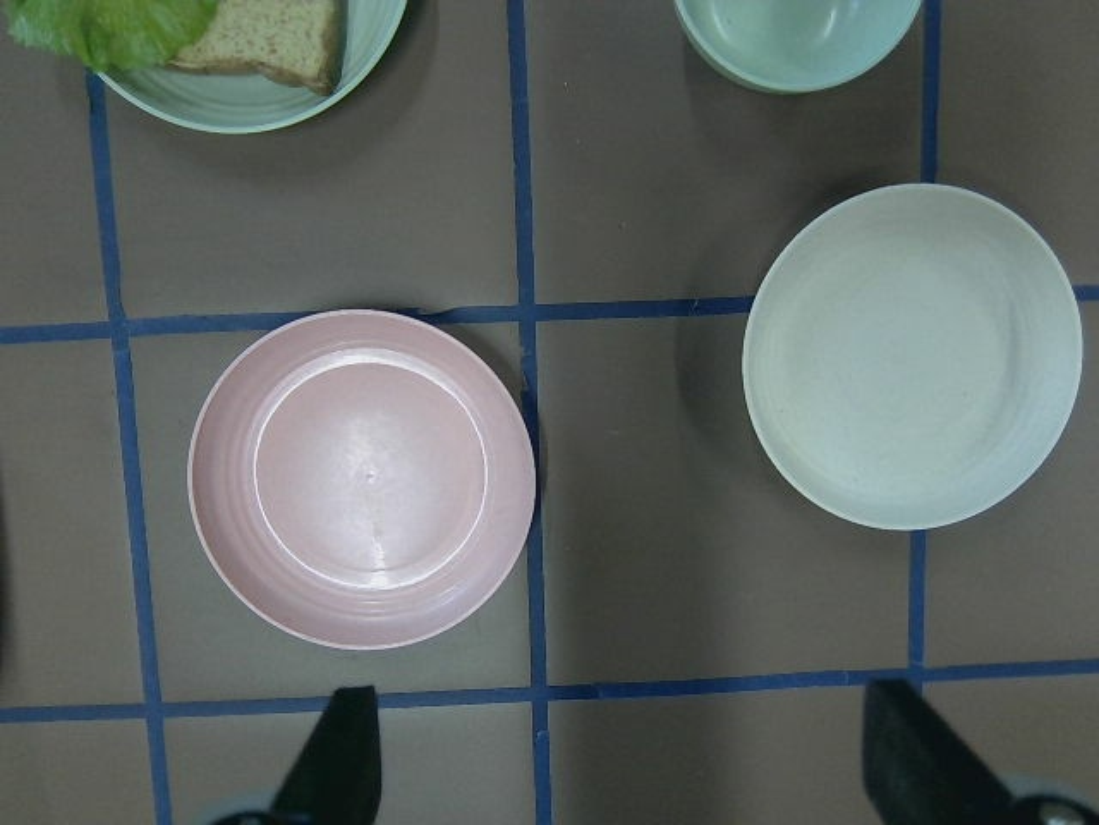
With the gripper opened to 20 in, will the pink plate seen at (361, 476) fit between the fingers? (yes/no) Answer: yes
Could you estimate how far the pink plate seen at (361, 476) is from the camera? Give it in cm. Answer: That's 49.2 cm.
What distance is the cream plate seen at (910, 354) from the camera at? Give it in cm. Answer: Its depth is about 48.4 cm.
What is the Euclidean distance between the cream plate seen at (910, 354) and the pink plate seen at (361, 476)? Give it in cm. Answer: Just about 34.4 cm.
